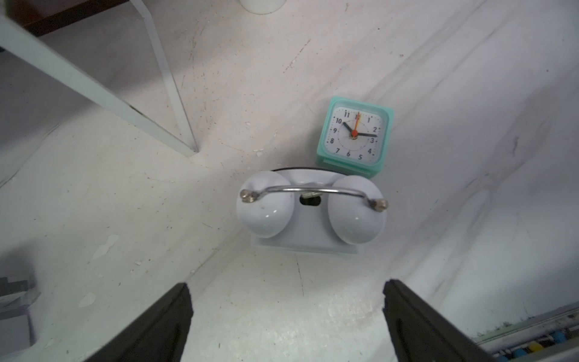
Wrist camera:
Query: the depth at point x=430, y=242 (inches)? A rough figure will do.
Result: Roughly 8in from the viewpoint.
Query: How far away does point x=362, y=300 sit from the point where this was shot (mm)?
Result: Point x=362, y=300 sits about 185mm away.
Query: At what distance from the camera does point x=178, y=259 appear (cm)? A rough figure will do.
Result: 20cm.
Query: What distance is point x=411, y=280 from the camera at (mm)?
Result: I'd say 186mm.
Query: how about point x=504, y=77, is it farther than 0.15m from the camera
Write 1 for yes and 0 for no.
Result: 1
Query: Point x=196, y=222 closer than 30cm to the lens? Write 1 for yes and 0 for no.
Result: 1
